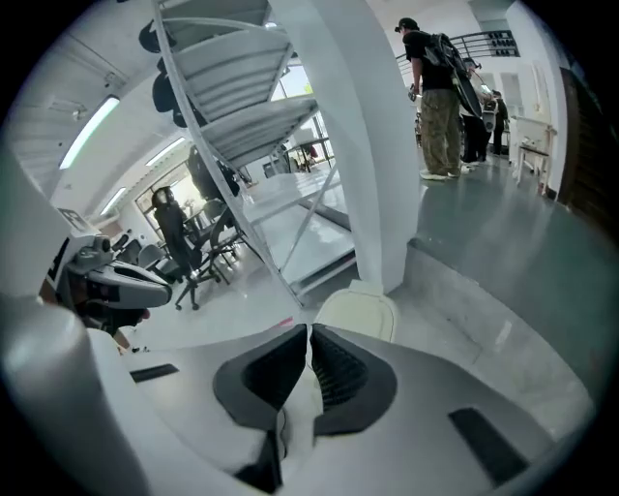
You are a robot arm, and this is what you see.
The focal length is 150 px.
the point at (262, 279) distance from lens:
1284 millimeters
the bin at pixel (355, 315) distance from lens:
348 millimeters
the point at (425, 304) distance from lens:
669 millimeters
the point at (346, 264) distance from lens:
918 millimeters
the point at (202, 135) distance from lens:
374 millimeters
